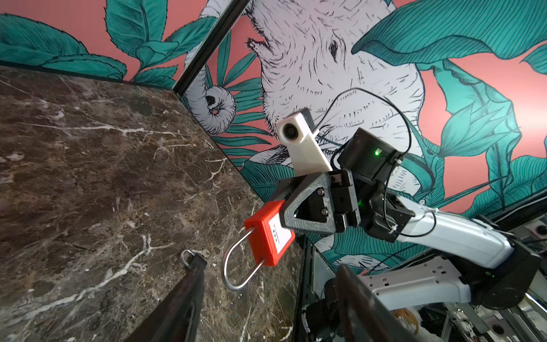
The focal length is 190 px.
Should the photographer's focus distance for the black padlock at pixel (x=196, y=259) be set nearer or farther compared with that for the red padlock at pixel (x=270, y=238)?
farther
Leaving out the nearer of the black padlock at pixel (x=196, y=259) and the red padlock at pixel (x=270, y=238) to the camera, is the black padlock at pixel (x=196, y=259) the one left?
yes
